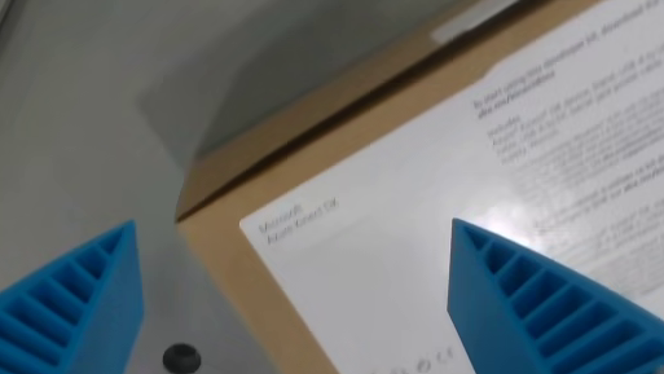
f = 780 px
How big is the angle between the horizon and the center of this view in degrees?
Approximately 68°.
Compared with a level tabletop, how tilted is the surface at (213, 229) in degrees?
Approximately 2°.
